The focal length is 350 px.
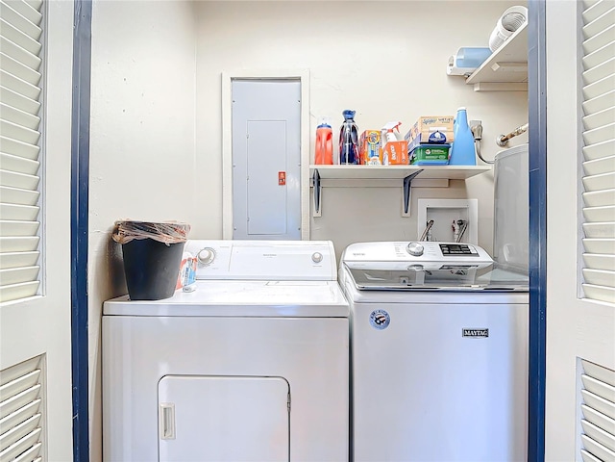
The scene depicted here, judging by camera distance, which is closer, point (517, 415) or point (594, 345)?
point (594, 345)

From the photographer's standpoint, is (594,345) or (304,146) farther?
(304,146)

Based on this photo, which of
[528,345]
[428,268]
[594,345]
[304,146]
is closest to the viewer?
[594,345]

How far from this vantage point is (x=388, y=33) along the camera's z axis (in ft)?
6.72

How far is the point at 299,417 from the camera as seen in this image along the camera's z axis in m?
1.12

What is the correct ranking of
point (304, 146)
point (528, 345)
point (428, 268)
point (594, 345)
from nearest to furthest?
1. point (594, 345)
2. point (528, 345)
3. point (428, 268)
4. point (304, 146)

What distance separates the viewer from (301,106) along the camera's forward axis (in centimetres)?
205

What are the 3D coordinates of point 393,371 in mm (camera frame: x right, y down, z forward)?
(272, 442, 1104)

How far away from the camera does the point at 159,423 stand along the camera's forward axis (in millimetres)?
1127

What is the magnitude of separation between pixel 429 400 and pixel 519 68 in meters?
1.72

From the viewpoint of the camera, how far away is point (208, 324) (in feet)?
3.71

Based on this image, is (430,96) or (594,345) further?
(430,96)

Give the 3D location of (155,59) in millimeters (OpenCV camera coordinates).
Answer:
(-671, -756, 1538)

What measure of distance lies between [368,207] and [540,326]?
4.00 feet

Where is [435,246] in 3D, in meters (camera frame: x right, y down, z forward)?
(0.65, 0.08, 1.76)

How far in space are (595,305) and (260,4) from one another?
217 cm

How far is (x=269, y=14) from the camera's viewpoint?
205 centimetres

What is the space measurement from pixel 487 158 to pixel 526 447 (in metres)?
1.51

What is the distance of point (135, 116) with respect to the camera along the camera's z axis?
4.51 ft

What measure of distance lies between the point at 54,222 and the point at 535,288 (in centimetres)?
130

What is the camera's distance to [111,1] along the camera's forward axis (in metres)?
1.21

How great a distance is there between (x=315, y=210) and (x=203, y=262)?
2.35ft

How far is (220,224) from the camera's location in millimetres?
2090
